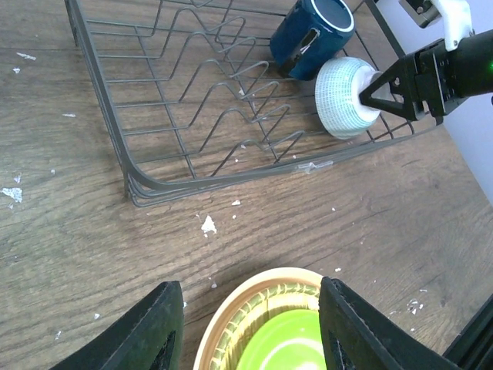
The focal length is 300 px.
Turn this photo upside down. Is the gripper then to the left or right of the blue mug?
a. left
b. right
Answer: b. right
If the blue mug slid straight away from the gripper, which way would it move across this image, left or right?
a. right
b. left
Answer: a. right
